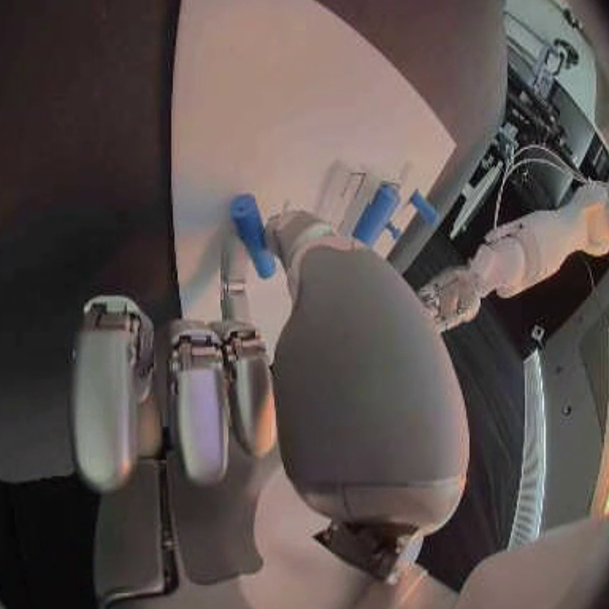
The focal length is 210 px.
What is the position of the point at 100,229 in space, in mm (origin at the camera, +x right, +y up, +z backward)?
(-86, 26, -62)

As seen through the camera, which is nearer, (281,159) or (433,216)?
(281,159)

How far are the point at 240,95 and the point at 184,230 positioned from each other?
2.32 inches

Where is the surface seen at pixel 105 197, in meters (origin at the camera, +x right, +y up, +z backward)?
(-0.078, 0.035, -0.057)

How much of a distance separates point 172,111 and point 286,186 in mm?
77

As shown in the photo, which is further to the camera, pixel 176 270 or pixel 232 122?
pixel 176 270

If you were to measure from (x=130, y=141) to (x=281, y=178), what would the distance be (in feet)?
0.270

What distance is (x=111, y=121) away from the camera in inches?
1.69

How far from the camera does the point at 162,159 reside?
0.067m

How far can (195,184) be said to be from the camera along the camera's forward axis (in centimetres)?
8.4

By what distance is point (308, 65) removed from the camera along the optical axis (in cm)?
7.7

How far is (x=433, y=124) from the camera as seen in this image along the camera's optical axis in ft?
0.604

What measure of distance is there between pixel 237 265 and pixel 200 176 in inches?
2.14

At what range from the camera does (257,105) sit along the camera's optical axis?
7.8 centimetres

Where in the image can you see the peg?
(254,233)

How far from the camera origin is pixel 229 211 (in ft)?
0.356

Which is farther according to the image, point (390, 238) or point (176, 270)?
point (390, 238)

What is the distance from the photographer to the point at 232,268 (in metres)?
0.129
